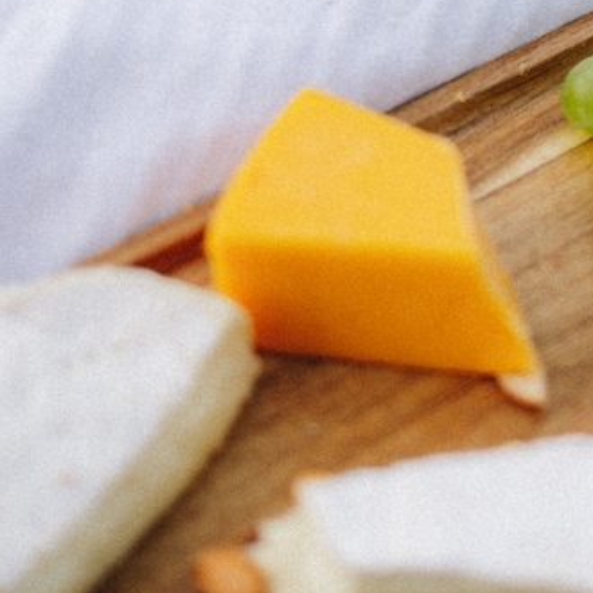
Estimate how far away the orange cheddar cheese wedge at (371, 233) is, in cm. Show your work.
Edge pixels: (206, 254), (496, 254)
True size ~ 5.9 cm
Size in the image = 496 - 206 = 290 px
Focal length ~ 2870 px
Distance from the camera = focal length * true size / size in the image = 2870 * 5.9 / 290 = 58.4 cm
